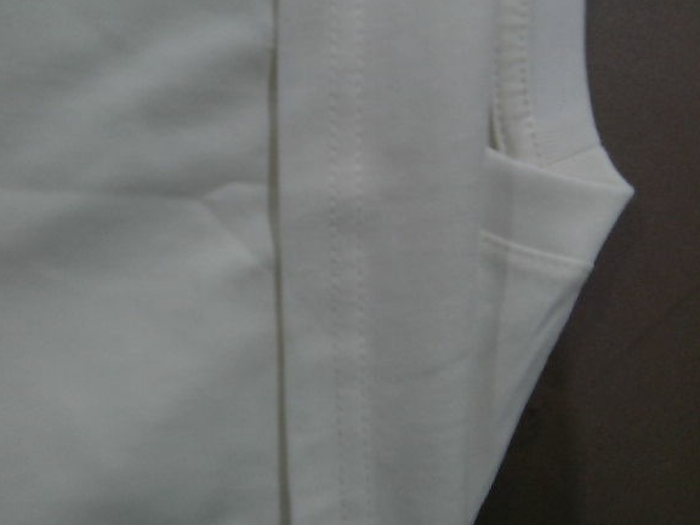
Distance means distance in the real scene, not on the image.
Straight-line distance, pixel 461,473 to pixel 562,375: 40 millimeters.
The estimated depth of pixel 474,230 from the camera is 137 millimeters.
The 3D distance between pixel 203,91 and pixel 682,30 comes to 128 millimeters.
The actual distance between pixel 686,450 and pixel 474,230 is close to 90 millimeters.
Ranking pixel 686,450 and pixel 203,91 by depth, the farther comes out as pixel 686,450.
